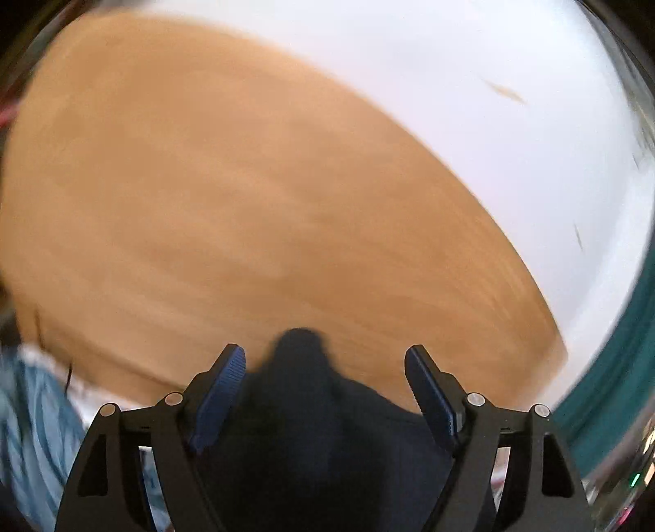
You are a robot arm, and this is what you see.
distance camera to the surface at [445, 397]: 74 mm
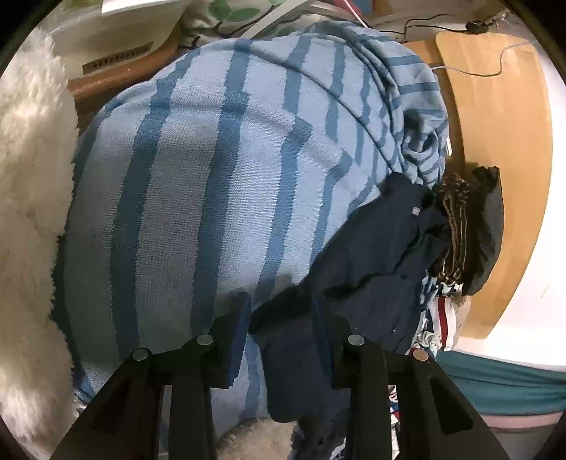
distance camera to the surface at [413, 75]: 179 mm
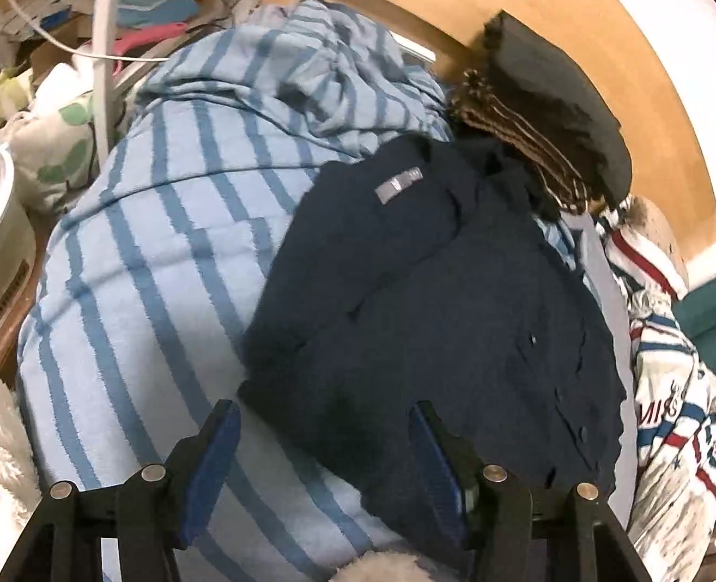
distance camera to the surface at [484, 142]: 406 mm
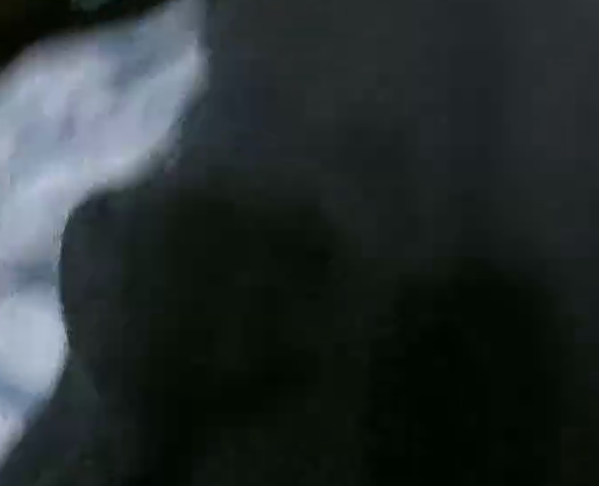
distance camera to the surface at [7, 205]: 193 mm
